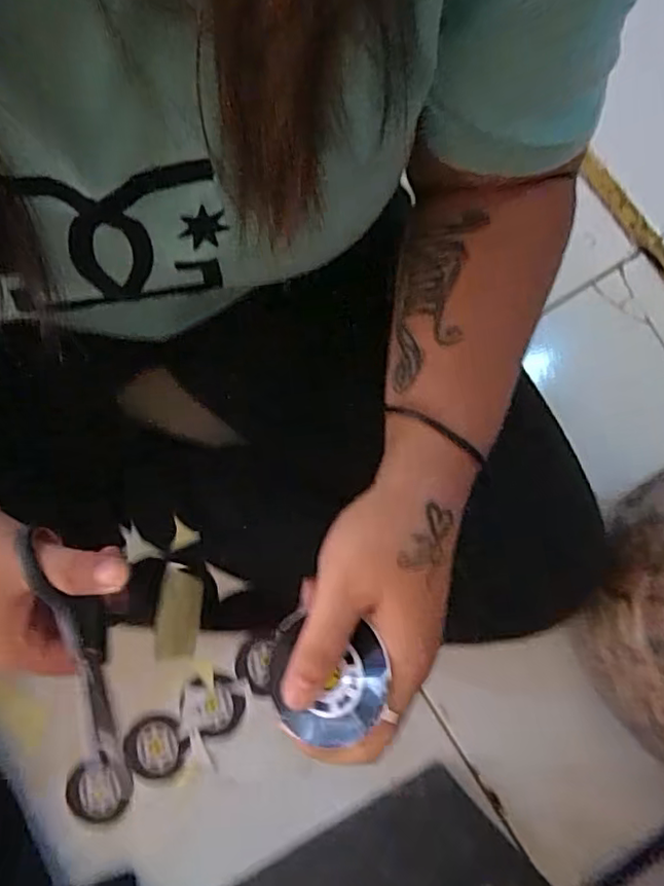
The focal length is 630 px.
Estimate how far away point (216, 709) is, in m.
0.51
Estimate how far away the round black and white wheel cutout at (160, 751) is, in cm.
50.4
